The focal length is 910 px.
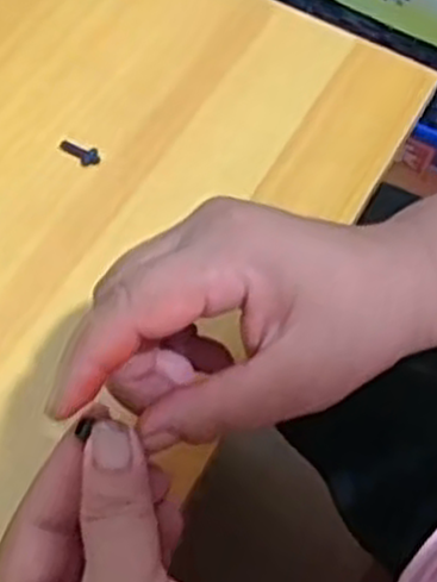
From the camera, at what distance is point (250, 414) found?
28.9 centimetres

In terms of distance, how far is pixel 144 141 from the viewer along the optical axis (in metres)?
0.437

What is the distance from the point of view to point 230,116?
44.7 centimetres

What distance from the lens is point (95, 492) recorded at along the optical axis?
0.904ft

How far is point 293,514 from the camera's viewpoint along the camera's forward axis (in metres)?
0.501

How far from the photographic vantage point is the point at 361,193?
0.437m

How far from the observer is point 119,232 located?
0.411 metres

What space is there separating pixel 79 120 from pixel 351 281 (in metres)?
0.199

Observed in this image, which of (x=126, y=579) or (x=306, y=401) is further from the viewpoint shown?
(x=306, y=401)

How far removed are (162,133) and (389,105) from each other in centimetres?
11.5

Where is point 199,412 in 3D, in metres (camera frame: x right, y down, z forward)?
(-0.006, 0.038, 0.289)

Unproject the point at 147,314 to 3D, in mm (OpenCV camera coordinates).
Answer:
(-22, 7, 279)

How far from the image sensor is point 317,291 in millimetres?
287

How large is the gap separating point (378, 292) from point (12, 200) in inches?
7.68

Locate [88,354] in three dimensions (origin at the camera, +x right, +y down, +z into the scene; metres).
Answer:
(-0.040, 0.020, 0.282)

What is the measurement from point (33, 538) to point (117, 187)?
18.9cm

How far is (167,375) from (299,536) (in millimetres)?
215

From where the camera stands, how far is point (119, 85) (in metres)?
0.450

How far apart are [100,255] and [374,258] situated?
14.6cm
